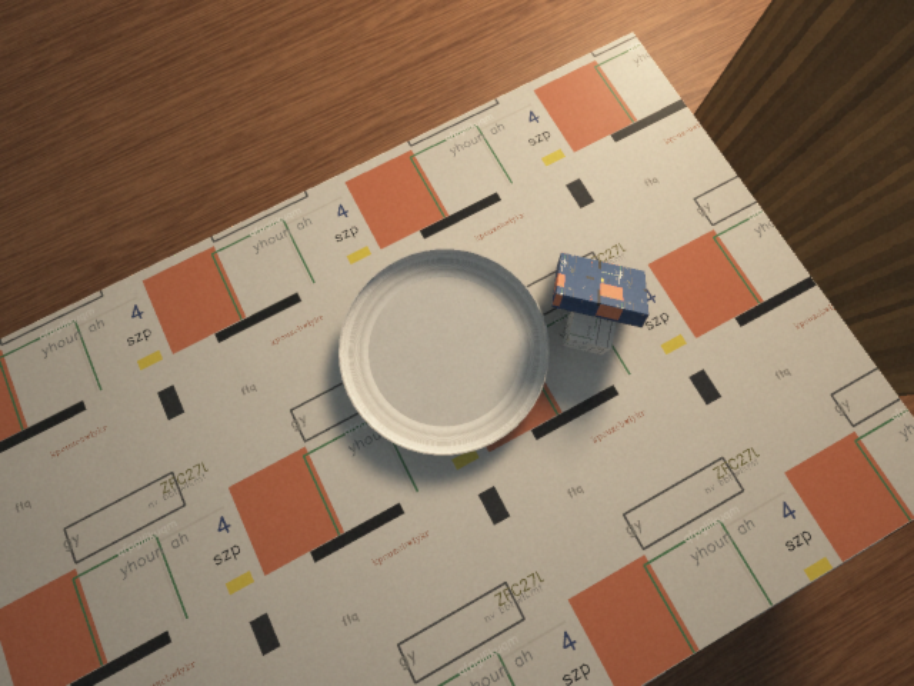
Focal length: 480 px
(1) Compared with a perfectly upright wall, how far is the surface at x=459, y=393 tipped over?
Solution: 90 degrees.
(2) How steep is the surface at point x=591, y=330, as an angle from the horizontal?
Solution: 0 degrees.
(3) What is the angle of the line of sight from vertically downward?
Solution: 12 degrees.
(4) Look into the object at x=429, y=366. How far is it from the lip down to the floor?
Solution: 1.3 centimeters.
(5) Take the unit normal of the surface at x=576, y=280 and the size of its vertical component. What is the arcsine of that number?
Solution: 57 degrees.
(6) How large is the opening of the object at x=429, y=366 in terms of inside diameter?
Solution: 21.5 centimeters.
